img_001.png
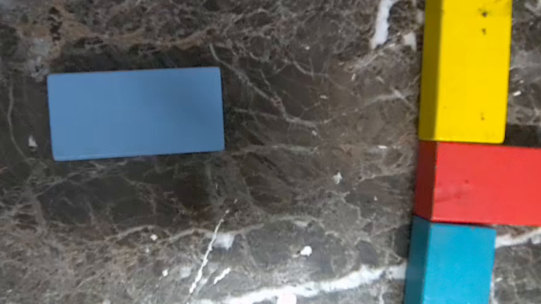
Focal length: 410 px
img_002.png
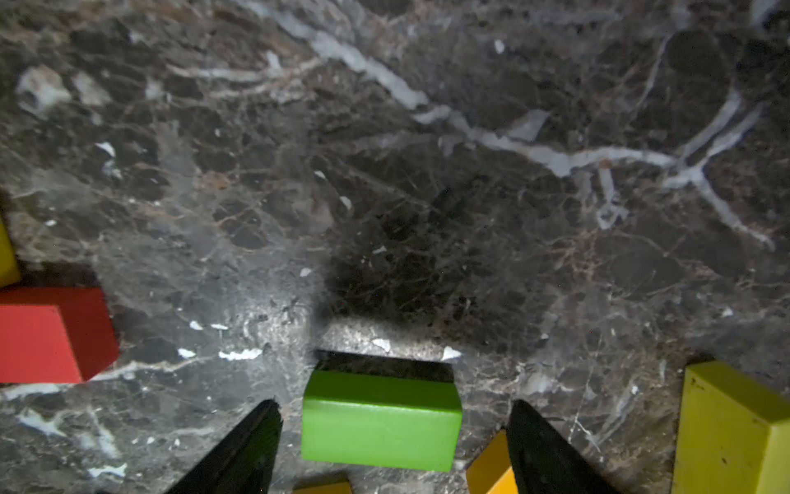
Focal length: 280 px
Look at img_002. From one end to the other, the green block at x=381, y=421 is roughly 2.4 inches.
